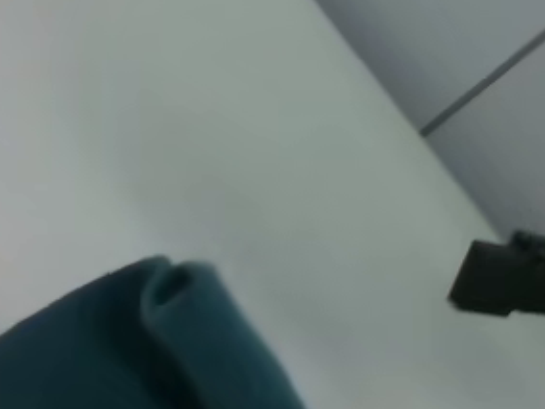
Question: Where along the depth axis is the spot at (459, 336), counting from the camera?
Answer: 62.8 cm, roughly.

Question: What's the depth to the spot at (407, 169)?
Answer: 69.5 cm.

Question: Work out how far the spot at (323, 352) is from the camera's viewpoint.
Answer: Roughly 54.2 cm.

